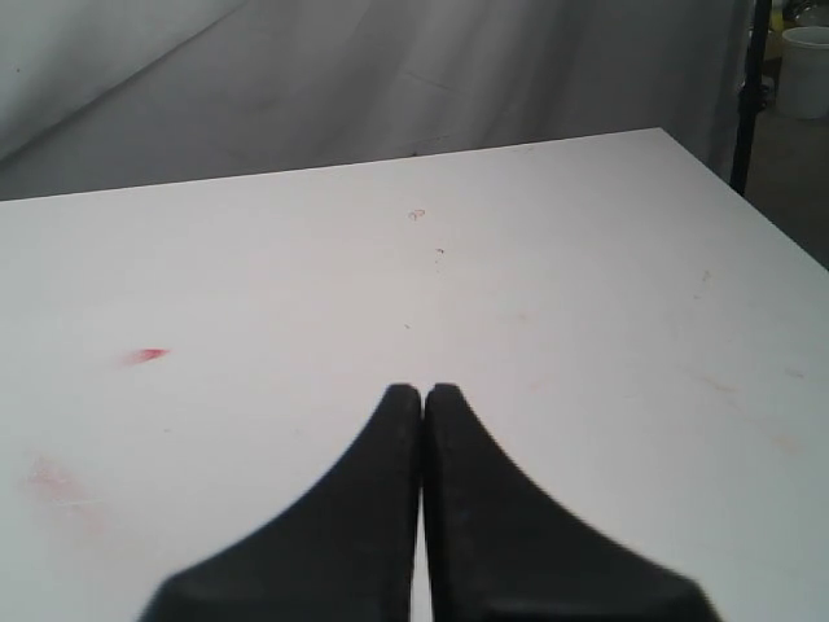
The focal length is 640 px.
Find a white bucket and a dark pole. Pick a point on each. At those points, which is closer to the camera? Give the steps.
White bucket: pixel (803, 53), depth ≈ 231.7 cm
Dark pole: pixel (750, 91), depth ≈ 91.0 cm
Compare the depths: 91.0 < 231.7
Closer: dark pole
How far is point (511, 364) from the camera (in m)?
0.40
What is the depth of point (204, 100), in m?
0.89
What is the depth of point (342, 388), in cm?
39.3
